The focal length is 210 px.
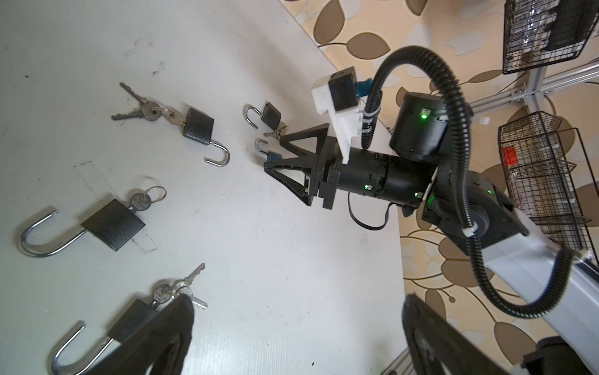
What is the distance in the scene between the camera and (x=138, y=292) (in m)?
0.188

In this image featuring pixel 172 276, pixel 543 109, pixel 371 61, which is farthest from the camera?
pixel 543 109

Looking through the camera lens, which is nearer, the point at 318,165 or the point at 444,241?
the point at 318,165

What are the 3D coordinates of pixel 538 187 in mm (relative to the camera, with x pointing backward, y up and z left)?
(-555, -1, -638)

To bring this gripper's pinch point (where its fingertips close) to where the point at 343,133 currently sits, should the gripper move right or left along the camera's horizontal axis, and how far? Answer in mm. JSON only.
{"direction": "right", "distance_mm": 52}

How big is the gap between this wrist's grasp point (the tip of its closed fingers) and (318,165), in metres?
0.175

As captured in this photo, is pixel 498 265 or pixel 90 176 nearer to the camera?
pixel 90 176

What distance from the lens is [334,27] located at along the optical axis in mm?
497

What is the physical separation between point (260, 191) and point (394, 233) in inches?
22.57

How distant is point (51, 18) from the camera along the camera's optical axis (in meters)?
0.173

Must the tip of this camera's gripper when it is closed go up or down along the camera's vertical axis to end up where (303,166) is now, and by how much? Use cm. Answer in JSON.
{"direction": "up", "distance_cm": 7.5}

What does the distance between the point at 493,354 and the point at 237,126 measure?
877mm

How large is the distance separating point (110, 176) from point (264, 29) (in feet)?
1.092

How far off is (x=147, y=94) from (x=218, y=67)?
0.344 ft

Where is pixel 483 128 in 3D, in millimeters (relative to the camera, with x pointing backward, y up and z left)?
(-713, 186, -632)

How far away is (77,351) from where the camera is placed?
157mm

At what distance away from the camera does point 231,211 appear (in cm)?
26.9

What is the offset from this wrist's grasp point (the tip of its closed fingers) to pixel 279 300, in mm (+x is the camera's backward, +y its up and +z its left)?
(-213, -105, 28)

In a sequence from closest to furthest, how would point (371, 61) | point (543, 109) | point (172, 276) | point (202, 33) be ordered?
point (172, 276) < point (202, 33) < point (371, 61) < point (543, 109)

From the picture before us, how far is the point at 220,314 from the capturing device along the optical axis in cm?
24.0

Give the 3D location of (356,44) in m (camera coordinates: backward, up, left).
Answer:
(-0.534, 0.341, -0.148)

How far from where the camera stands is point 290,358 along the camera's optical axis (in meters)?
0.305

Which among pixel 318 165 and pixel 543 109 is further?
pixel 543 109

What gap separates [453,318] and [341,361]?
0.497m

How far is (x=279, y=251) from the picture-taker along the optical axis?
1.050 ft

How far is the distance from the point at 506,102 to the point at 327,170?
2.597 ft

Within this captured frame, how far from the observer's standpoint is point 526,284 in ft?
0.730
